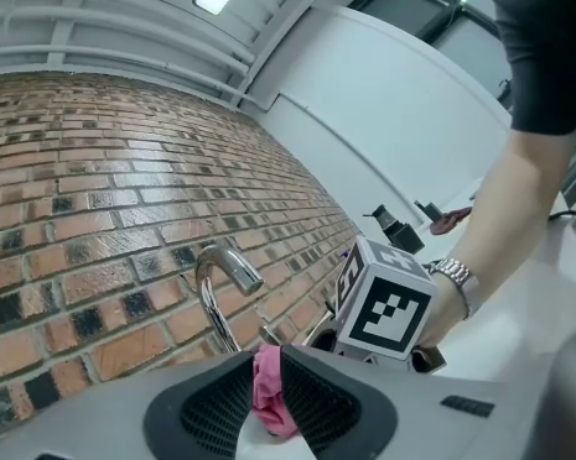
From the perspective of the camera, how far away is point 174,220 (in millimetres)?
374

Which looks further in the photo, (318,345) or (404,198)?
(404,198)

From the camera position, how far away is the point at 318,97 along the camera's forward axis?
58.30 inches

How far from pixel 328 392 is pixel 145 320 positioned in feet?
0.940

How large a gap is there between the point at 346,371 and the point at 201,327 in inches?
11.04

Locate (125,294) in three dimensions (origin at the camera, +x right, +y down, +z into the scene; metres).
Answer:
(-0.251, 0.094, 0.213)

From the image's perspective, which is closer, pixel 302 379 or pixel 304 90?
pixel 302 379

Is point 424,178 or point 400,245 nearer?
point 400,245

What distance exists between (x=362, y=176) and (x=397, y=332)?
1.460 meters

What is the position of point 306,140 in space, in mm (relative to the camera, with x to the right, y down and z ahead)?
(169, -776, 1582)

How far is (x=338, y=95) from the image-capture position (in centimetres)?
140.8

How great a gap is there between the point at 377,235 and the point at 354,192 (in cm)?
37.2

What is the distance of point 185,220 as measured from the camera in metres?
0.395

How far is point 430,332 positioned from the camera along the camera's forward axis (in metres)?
0.141

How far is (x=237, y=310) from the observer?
0.336m

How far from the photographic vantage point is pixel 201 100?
1180mm

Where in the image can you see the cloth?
(268, 393)

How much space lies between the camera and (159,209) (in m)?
0.364
